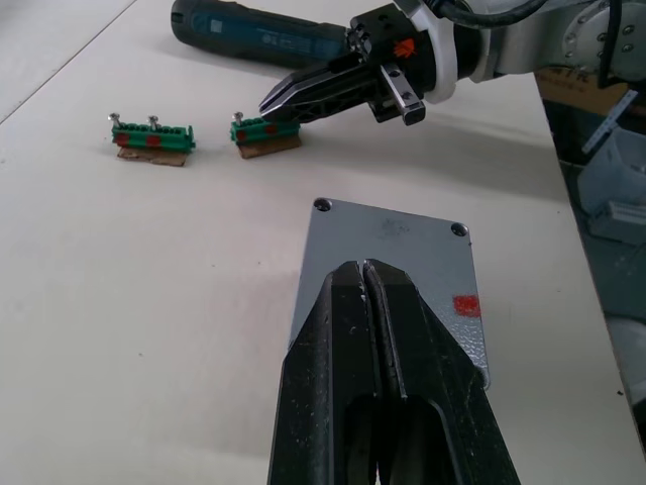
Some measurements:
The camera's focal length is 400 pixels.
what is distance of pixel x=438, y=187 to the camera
27.5cm.
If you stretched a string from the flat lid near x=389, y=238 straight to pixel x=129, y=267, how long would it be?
13.7cm.
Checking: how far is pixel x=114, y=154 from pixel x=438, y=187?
21.6cm.
